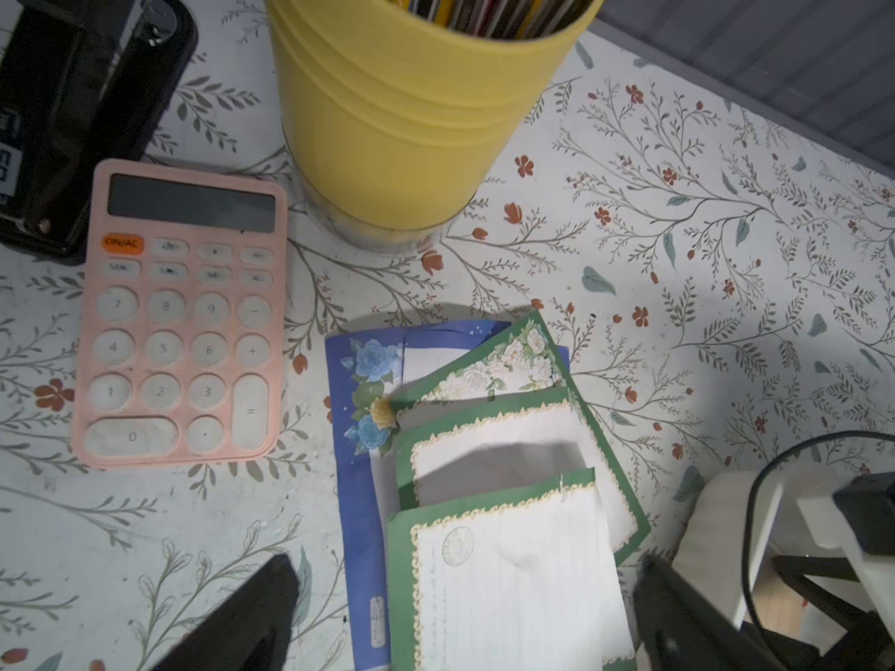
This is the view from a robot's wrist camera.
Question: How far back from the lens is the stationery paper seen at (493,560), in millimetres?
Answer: The camera is separated from the stationery paper seen at (493,560) by 214 mm.

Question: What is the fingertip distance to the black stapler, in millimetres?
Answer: Right now, the black stapler is 239 mm from the gripper tips.

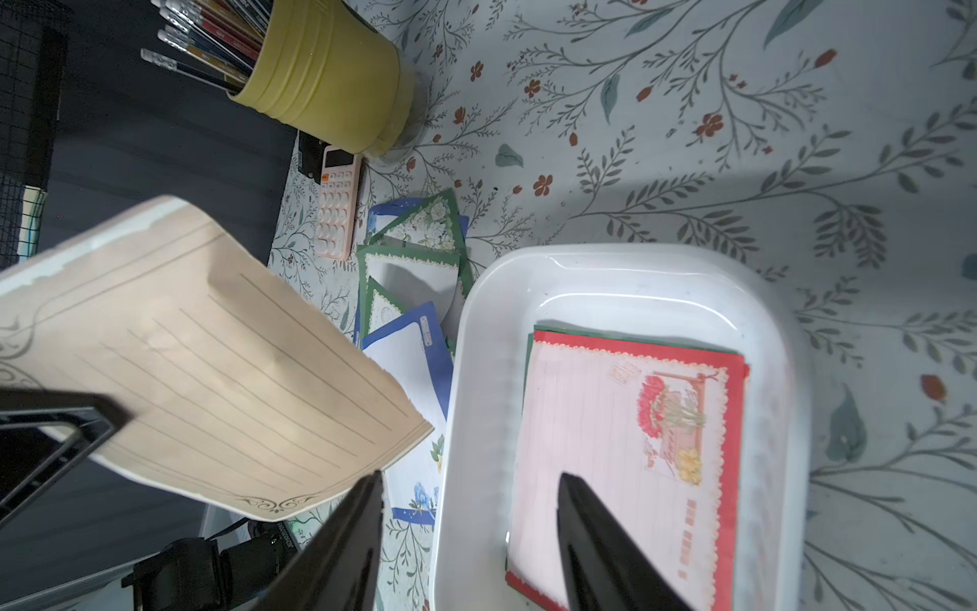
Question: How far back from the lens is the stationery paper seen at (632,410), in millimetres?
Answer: The camera is separated from the stationery paper seen at (632,410) by 207 mm.

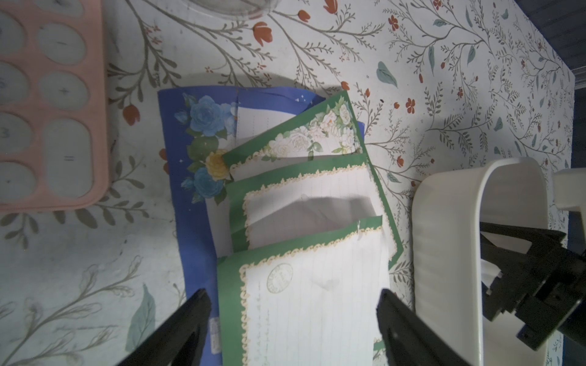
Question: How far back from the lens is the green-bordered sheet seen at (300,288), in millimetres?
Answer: The camera is separated from the green-bordered sheet seen at (300,288) by 142 mm.

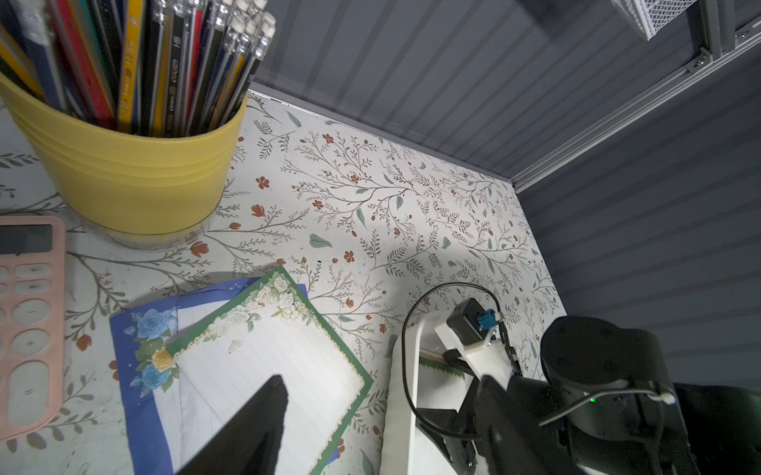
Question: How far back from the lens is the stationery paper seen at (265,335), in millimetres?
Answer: The camera is separated from the stationery paper seen at (265,335) by 261 mm.

